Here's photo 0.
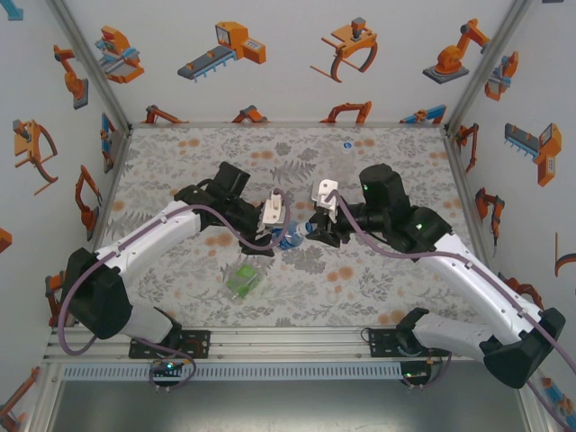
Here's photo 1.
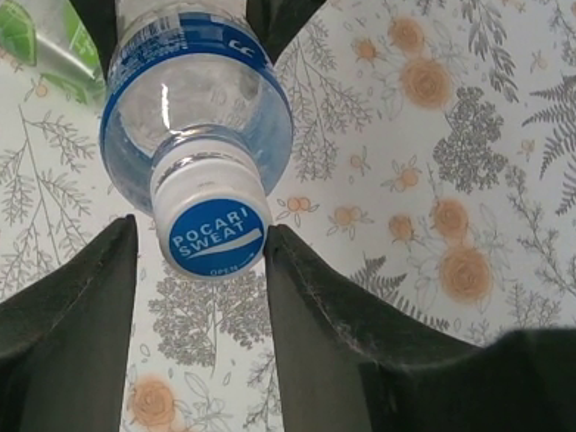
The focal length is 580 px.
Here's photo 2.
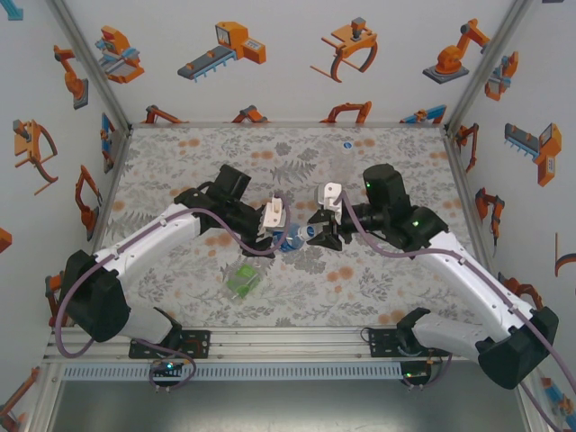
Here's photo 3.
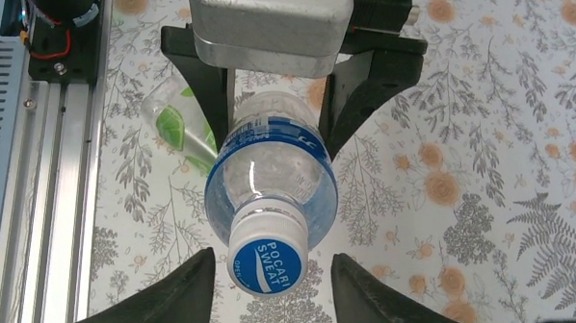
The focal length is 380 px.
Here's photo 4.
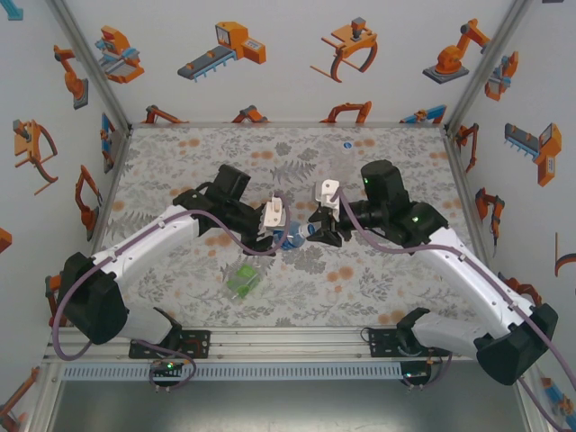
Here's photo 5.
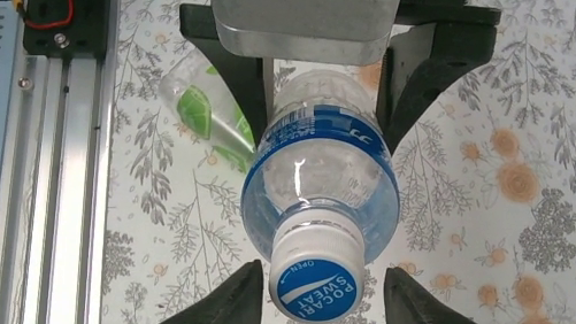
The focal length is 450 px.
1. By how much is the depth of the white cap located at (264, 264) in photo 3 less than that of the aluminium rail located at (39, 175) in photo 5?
254 mm
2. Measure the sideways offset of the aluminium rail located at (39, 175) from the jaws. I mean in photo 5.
251 mm to the left
